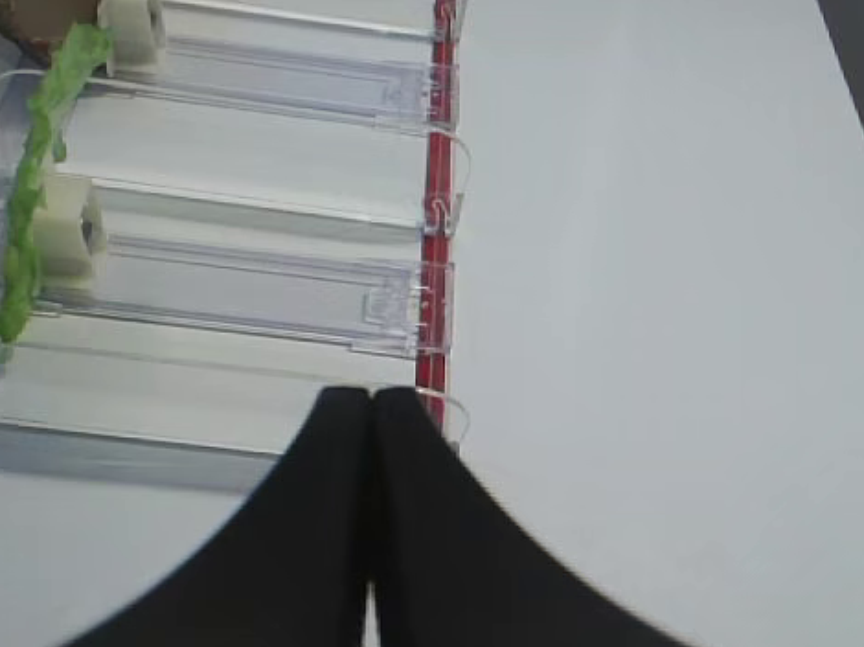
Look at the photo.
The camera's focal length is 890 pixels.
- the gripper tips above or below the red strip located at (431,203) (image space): below
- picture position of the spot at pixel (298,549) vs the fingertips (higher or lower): lower
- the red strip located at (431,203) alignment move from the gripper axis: right by 2.5 cm and down by 5.2 cm
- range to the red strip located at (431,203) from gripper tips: 25.5 cm
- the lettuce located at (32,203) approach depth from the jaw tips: 11.9 cm
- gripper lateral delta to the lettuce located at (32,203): left by 8.9 cm
